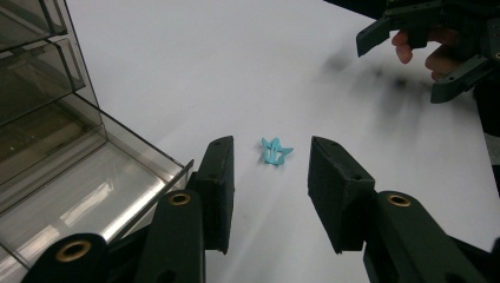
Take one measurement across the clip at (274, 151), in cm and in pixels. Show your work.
Real size ≈ 2.2 cm
Opposite edges: (263, 151), (291, 151)
Apparent size = 291 − 263 = 28 px
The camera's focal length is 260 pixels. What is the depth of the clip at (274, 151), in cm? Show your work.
Depth = focal length × real size ÷ apparent size = 260 × 2.2 ÷ 28 = 20.4 cm
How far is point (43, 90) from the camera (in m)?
0.13
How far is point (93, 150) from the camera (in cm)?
16.6
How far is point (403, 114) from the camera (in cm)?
26.9
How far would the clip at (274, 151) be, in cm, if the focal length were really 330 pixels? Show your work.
Depth = focal length × real size ÷ apparent size = 330 × 2.2 ÷ 28 = 25.9 cm
